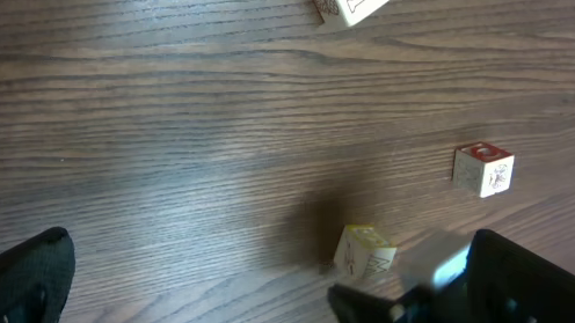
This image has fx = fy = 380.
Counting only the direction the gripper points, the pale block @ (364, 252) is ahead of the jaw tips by 129 mm.
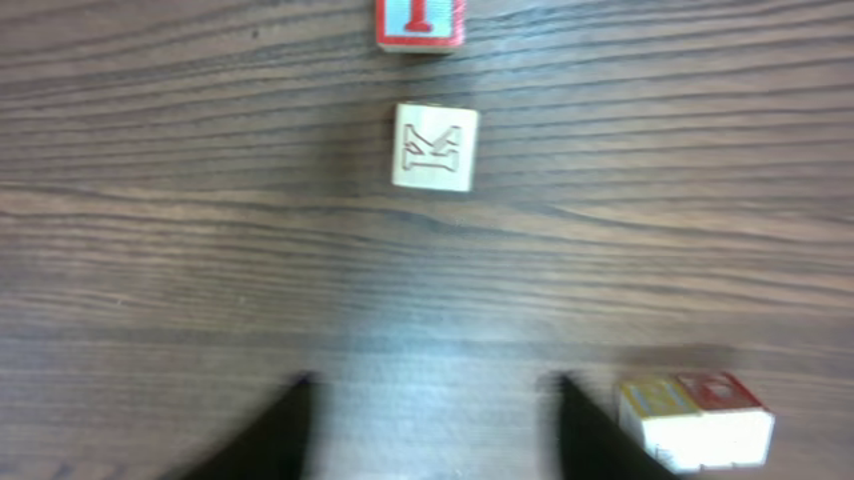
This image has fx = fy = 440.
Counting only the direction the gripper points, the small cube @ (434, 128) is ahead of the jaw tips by 88 mm.
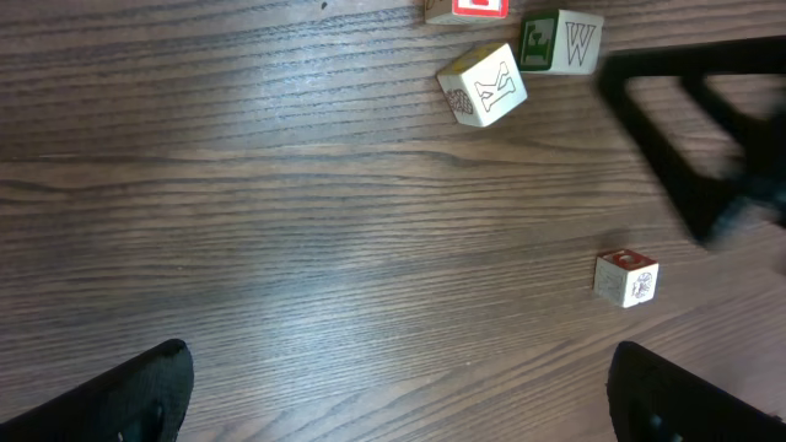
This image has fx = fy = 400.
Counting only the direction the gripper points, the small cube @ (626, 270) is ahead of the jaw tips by 166 mm.
